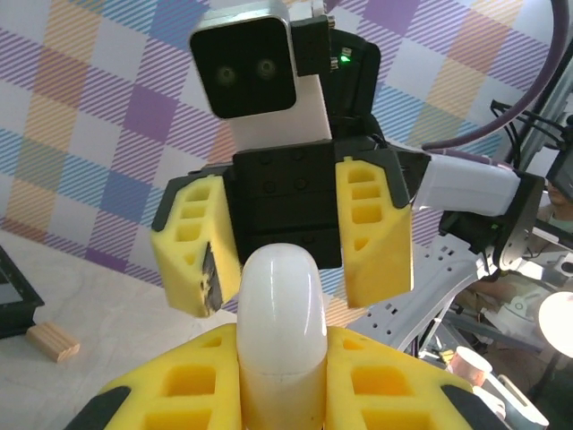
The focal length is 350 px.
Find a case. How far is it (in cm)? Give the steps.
Pixel: (278, 296)
Edge pixels: (236, 336), (327, 336)
Apparent size = 327 - 236 = 91 px
Physical size ≈ 1.9 cm
Distance = focal length · physical size / apparent size = 350 · 1.9 / 91 = 7.3 cm
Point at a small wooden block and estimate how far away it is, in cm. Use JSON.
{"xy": [54, 341], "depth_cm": 43.9}
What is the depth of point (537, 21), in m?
0.663
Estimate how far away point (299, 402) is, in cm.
6.8
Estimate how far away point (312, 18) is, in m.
0.141
